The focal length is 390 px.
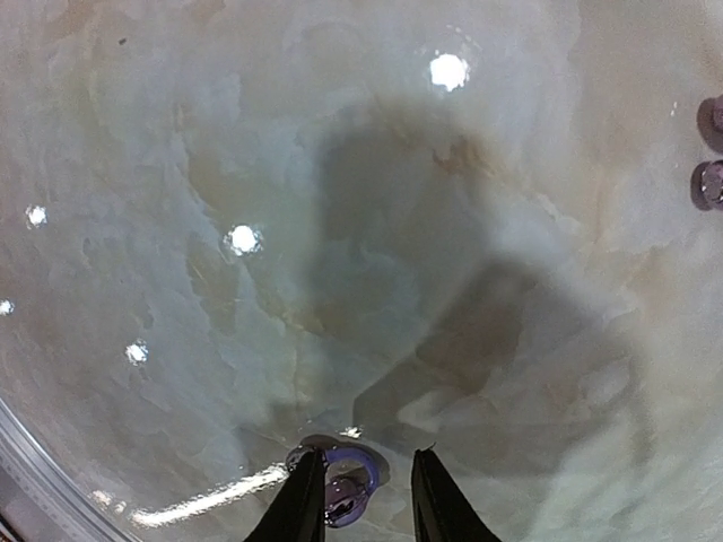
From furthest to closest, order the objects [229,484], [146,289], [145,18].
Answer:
[229,484] > [146,289] > [145,18]

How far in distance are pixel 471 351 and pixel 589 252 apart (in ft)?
0.126

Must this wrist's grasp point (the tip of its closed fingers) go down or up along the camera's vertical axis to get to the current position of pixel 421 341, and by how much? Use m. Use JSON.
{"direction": "up", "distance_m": 0.035}

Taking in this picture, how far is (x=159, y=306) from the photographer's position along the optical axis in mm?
105

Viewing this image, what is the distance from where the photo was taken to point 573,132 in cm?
7.3

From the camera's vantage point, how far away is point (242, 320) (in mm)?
101

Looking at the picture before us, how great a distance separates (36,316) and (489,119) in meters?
0.177

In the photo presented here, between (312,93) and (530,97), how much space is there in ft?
0.157

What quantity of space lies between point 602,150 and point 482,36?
0.037 metres

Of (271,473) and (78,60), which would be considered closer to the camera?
(78,60)

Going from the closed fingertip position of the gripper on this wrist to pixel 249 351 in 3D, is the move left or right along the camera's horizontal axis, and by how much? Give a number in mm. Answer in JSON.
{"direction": "left", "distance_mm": 34}

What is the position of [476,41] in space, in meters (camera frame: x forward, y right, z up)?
(0.070, 0.024, 0.049)

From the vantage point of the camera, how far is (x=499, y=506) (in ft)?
0.369

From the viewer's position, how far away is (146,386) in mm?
118

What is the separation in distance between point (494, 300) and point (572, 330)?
0.92 inches

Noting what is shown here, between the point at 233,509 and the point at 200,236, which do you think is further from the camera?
the point at 233,509

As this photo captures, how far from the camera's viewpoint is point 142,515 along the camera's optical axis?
0.158 m

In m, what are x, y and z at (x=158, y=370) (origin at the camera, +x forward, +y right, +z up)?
(0.114, -0.069, -0.034)

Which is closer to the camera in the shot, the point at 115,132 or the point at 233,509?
the point at 115,132

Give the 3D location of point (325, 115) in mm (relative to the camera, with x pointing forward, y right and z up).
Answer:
(80, -8, 34)

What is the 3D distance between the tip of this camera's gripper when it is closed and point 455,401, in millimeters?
30

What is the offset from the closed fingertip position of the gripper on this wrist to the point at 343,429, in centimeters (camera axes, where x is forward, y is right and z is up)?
(1.6, -0.7, 0.5)

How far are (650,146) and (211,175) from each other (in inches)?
4.20

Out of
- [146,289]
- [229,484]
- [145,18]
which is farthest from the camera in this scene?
[229,484]

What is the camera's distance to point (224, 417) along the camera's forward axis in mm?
116

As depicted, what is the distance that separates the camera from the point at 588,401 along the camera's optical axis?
94 millimetres

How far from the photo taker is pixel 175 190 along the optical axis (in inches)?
3.61
